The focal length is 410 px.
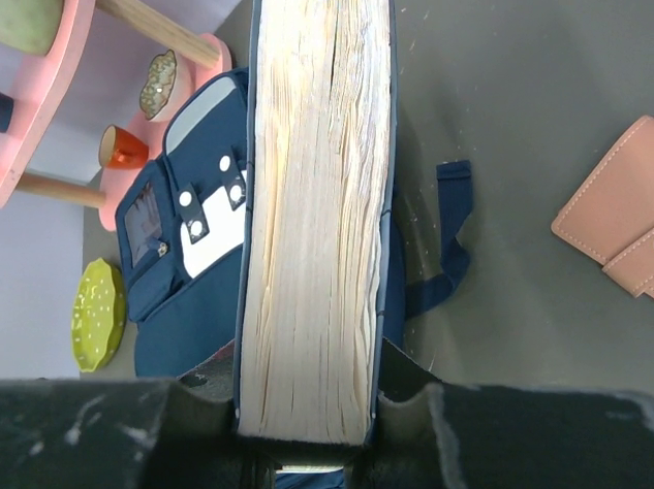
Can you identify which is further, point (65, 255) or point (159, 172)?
point (65, 255)

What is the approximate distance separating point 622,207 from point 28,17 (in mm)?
547

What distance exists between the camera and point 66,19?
414 mm

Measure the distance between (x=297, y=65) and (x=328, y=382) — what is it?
62 mm

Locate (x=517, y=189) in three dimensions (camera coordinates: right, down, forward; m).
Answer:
(0.129, -0.037, 0.273)

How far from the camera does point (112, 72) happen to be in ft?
2.22

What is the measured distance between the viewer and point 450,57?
12.74 inches

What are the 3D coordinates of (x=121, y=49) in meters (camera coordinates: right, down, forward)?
(-0.330, -0.314, 0.644)

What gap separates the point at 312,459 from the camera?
84mm

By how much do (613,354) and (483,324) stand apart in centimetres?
7.4

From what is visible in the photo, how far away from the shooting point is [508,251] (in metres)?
0.27

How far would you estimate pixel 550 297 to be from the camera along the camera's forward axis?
0.25 m

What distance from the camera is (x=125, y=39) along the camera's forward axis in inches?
24.86

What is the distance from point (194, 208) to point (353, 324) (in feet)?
1.11

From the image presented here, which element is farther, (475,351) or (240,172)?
(240,172)

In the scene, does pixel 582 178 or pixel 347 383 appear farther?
pixel 582 178

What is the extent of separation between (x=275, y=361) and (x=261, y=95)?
53 mm

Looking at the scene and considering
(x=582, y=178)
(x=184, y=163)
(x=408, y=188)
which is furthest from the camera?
(x=184, y=163)

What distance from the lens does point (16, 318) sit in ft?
2.45

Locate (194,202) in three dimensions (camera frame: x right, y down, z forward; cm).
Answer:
(-12.7, -4.0, 38.7)

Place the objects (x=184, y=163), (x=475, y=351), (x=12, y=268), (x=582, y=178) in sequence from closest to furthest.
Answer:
(x=475, y=351) < (x=582, y=178) < (x=184, y=163) < (x=12, y=268)

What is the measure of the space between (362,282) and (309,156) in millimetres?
26

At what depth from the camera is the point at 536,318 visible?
0.829 feet
